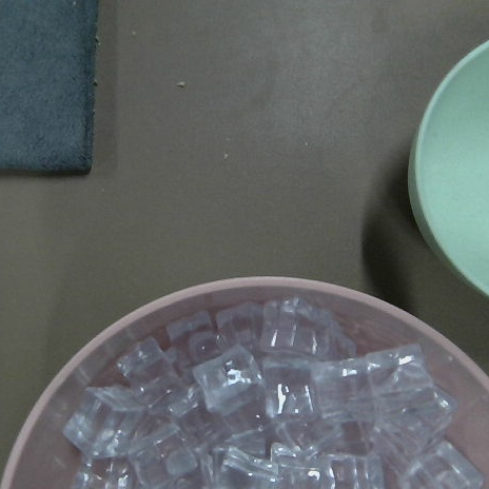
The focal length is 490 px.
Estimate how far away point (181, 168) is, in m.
0.282
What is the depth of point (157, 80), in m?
0.286
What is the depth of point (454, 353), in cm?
17.4
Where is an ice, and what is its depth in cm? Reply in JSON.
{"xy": [101, 427], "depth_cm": 20.8}
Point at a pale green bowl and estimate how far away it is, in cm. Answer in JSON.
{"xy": [475, 160], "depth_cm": 26.8}
